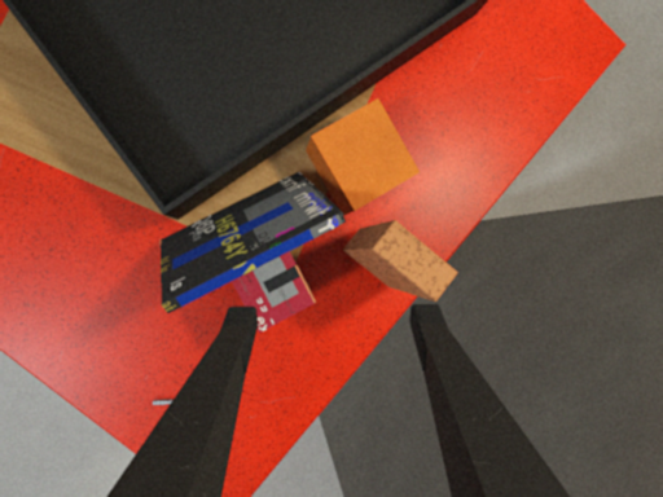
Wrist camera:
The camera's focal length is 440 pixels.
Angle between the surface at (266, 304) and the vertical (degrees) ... 90
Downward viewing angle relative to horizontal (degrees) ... 82
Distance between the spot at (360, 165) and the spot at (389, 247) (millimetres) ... 84
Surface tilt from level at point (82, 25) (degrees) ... 0
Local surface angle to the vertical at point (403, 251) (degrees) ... 90
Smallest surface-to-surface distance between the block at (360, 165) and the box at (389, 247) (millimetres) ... 16
